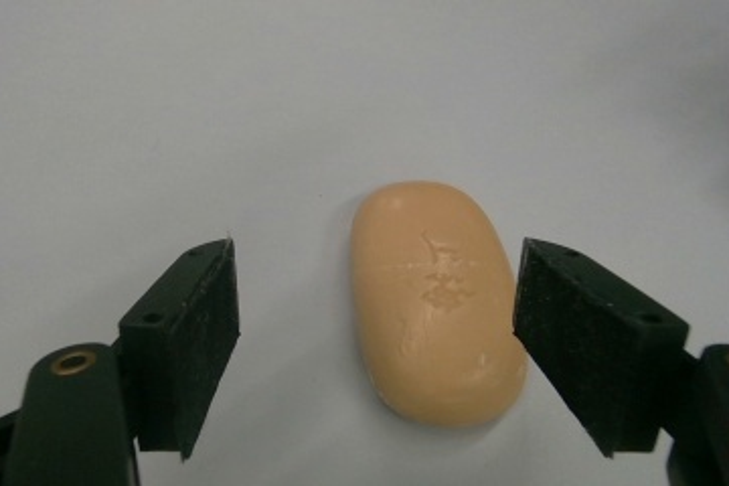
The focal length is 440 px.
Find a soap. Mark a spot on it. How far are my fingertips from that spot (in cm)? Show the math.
Where the fingertips would meet: at (367, 272), depth ~ 11.4 cm
Soap: at (436, 300), depth ~ 14.3 cm
Forward = object depth - fingertip depth = 14.3 - 11.4 = 2.9 cm
Right of the fingertips ~ 2.5 cm
Down from the fingertips ~ 1.1 cm
Total distance = sqrt(forward**2 + right**2 + down**2) = sqrt(2.9**2 + 2.5**2 + 1.1**2) = 4.0 cm
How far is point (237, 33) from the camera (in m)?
0.252
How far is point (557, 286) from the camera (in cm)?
8.5
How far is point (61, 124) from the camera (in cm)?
20.8
